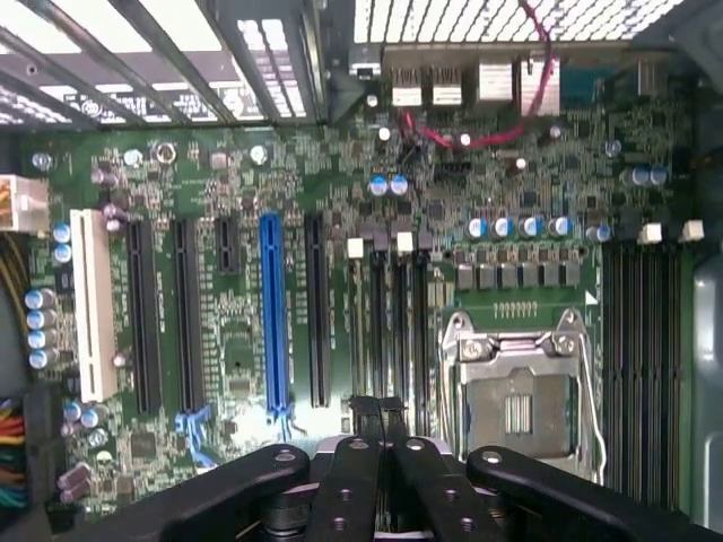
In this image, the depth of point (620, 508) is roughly 0.08 m.
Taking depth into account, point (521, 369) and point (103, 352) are 0.20 m apart.
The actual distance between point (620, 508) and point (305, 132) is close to 0.19 m.
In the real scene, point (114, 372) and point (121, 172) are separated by 0.09 m, point to point.
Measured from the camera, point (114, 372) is 0.21 m away.
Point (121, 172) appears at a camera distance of 0.21 m.
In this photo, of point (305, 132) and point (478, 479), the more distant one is point (305, 132).
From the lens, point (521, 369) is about 0.22 m away.
